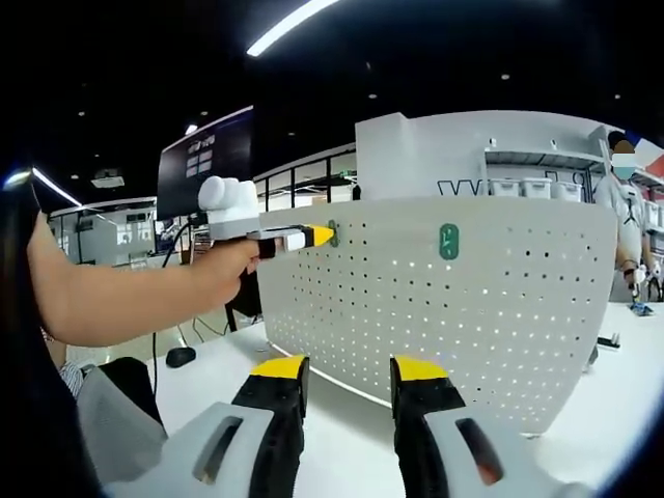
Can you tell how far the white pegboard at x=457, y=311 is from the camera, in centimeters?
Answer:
Around 25.5 cm.
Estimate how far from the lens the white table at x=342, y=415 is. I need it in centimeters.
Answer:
Estimated at 32.6 cm.
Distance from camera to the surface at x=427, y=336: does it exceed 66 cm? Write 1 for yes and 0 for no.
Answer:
0
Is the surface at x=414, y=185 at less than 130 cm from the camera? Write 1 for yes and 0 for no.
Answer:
0
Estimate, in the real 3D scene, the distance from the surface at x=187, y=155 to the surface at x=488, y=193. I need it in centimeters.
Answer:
Straight line: 221.5 cm.
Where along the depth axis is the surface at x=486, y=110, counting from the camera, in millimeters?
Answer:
Looks like 1895 mm.
